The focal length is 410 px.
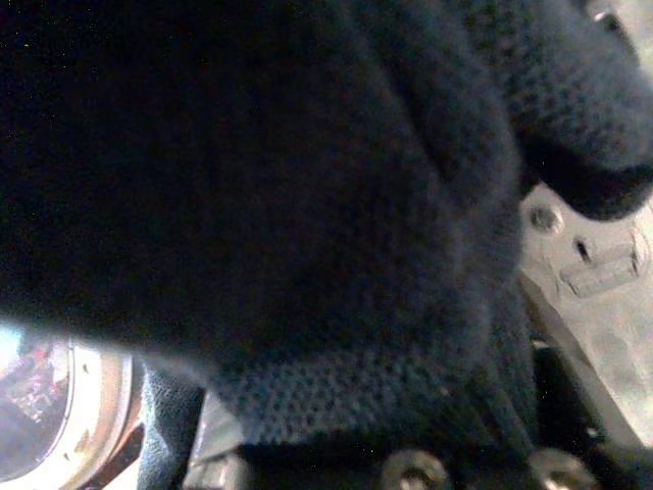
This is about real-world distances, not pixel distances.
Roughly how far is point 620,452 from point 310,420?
0.155 feet

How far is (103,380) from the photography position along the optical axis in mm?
283

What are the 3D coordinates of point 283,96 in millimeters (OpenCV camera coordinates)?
(-7, -23, 66)

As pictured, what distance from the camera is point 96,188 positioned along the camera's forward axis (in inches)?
2.74

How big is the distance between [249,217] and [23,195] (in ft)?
0.122

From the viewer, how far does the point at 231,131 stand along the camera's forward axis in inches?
2.63

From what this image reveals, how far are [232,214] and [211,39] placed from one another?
2.8cm

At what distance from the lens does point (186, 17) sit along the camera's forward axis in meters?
0.063

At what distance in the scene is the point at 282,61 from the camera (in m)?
0.065

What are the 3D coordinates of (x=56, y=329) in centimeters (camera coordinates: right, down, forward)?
(-5.0, 1.7, 7.7)

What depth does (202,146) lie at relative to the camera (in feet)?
0.220

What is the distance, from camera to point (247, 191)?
68 mm

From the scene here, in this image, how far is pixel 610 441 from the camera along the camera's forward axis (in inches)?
2.59

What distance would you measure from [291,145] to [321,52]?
0.049 ft

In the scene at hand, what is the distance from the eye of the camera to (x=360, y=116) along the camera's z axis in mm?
65

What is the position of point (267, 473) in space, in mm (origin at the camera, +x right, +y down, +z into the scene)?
(-9, 35, 61)
